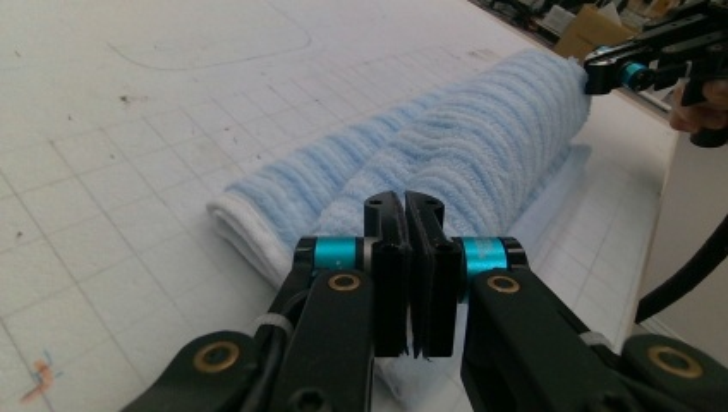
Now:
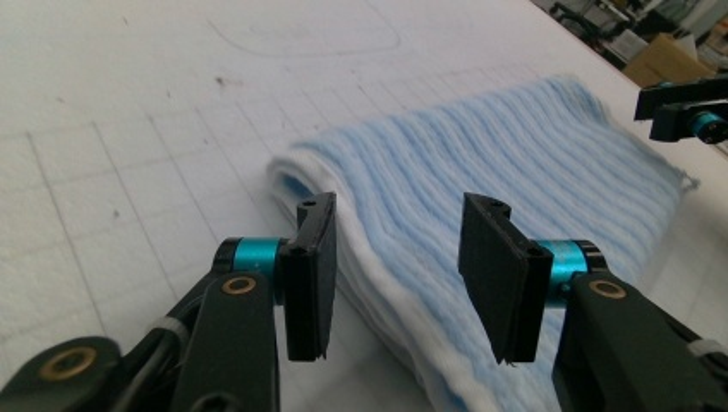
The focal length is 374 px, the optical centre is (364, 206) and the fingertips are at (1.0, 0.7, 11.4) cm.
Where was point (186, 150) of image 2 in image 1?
[91, 166]
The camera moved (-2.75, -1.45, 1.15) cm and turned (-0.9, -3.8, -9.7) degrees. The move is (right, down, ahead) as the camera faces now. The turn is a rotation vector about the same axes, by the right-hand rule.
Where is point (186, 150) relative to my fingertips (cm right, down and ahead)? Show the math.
Match in image 1: (91, 166)
Lens distortion: small
With the camera's turn undone = (91, 166) rotated by (0.9, 3.8, 9.7) degrees = (137, 120)
Shift in x = 137 - 186 = -49 px
Pixels from centre = 137 - 364 = -227 px
Depth = (focal length * move right - pixels from centre * move ahead) / shift = (374 * (-2.75) - (-227) * 1.15) / (-49) = (-1028.5 - (-261.05)) / (-49) = -767.45 / (-49) = 15.7 cm
Right of the camera = (x - centre x) * depth / focal length = (186 - 364) * 15.7 / 374 = -7.5 cm
Down from the camera = (y - centre y) * depth / focal length = (150 - 206) * 15.7 / 374 = -2.4 cm
Offset = (right, down, depth) - fingertips = (-7.5, -2.4, 15.7) - (1.0, 0.7, 11.4) = (-8.5, -3.1, 4.3) cm
Between the fingers? no
